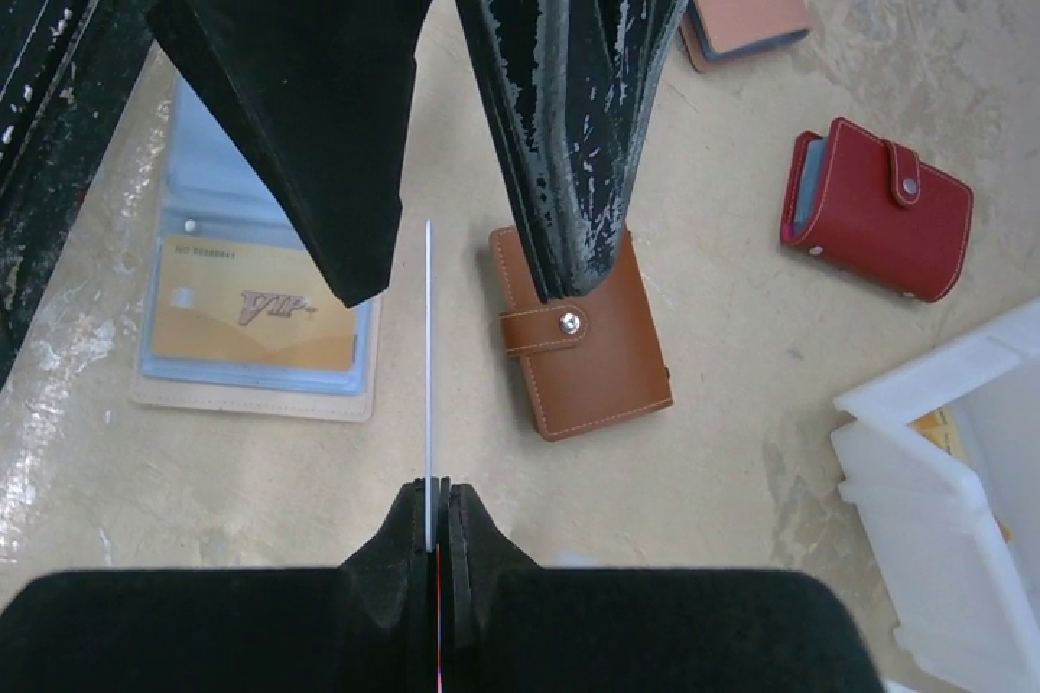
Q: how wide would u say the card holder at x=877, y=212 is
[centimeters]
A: 7.7 centimeters.
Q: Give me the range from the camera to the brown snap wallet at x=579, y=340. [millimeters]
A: 296 millimeters.
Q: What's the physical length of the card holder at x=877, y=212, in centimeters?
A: 11.2 centimeters.
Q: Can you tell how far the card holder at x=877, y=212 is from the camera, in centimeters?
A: 34.8 centimeters.
